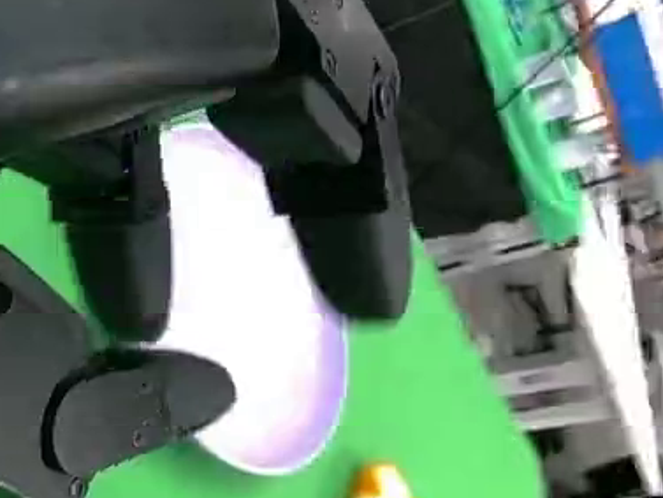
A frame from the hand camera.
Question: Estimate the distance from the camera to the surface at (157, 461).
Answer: 12.6 inches or so.

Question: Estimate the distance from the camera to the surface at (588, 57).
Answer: 44.3 inches or so.

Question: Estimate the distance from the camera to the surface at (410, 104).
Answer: 41.9 inches or so.

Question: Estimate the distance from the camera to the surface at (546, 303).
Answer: 147.7 inches or so.

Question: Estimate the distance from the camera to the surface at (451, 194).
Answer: 44.8 inches or so.

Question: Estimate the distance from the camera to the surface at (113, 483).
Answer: 11.7 inches or so.

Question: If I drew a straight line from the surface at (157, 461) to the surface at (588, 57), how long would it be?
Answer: It comes to 40.3 inches.

